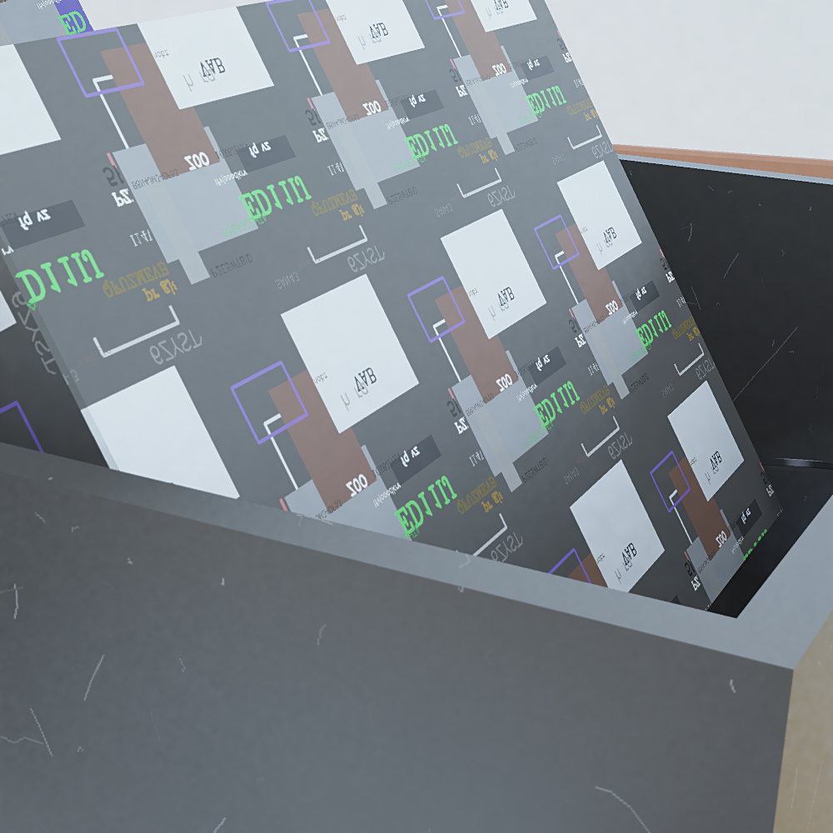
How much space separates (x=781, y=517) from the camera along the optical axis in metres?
0.477

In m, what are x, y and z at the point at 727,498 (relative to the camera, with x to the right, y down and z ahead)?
(0.079, 0.021, 0.410)

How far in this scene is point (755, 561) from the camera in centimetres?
48.4

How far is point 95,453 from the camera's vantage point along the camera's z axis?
24.2cm

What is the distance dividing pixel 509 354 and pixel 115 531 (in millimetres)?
153

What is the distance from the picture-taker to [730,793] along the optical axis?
176 mm

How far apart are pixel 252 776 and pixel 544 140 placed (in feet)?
0.737

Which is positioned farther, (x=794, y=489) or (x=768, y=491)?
(x=794, y=489)

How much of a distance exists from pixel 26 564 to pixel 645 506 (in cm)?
18.8

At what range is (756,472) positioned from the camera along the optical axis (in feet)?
1.410

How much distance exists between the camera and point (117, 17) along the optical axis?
3.945 metres

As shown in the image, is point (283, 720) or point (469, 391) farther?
point (469, 391)

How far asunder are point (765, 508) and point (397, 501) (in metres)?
0.162

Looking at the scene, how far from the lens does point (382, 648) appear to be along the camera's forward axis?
0.193m

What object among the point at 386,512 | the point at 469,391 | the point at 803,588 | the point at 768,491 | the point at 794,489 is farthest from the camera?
the point at 794,489

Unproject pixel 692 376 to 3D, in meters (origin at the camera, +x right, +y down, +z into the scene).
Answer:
(0.071, -0.010, 0.418)

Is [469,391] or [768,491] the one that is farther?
[768,491]

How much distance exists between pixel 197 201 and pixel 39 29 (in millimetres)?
224

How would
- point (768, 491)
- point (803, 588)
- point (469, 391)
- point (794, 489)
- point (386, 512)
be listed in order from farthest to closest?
point (794, 489) → point (768, 491) → point (469, 391) → point (386, 512) → point (803, 588)

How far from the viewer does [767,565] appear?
1.584ft

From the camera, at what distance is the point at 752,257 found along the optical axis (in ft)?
1.508

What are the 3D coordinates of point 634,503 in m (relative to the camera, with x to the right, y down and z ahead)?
(0.050, 0.020, 0.369)

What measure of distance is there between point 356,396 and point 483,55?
123mm
